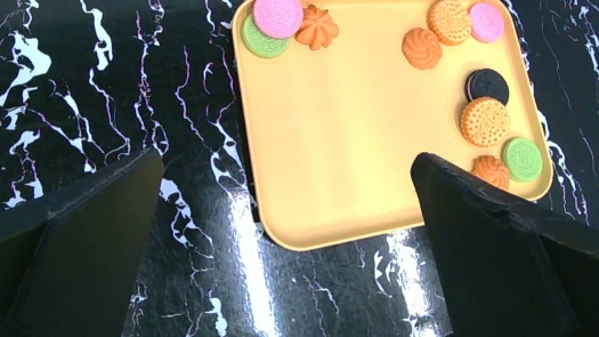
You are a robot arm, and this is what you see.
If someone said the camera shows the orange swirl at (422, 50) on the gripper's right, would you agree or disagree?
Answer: agree
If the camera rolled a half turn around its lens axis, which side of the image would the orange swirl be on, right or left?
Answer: left
